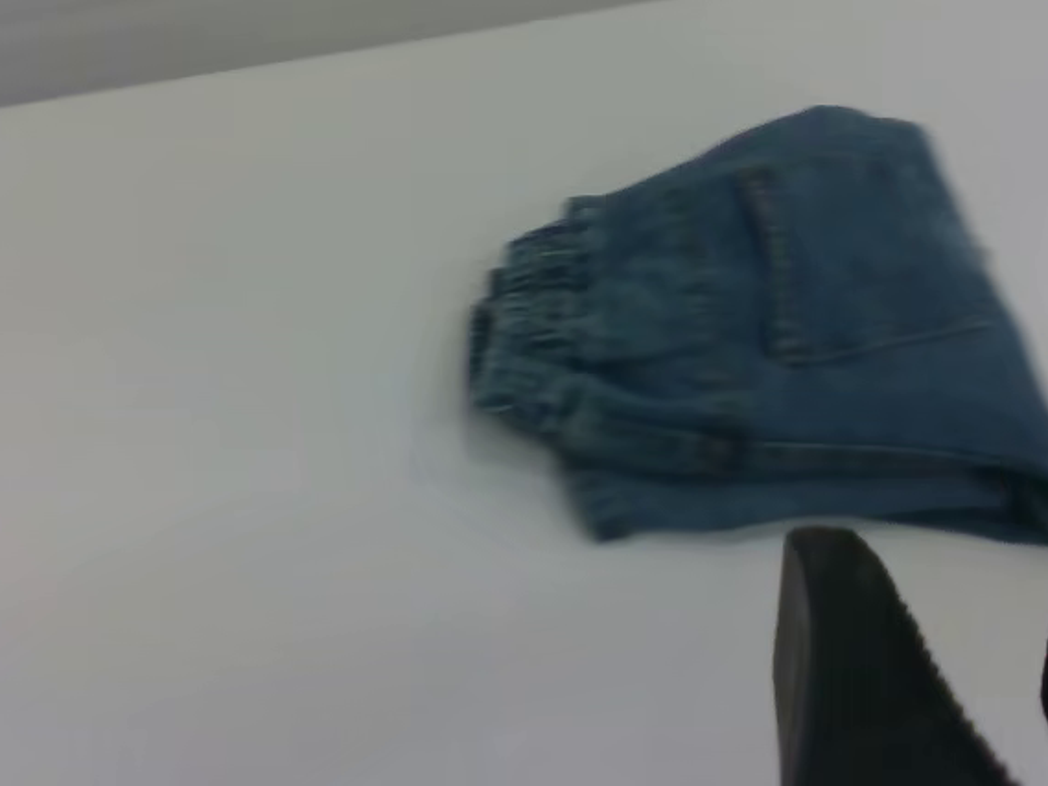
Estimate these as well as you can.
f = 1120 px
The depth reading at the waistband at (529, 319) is 561 mm.
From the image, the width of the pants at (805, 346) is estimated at 284 mm.
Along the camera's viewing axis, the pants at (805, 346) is 558 mm out.
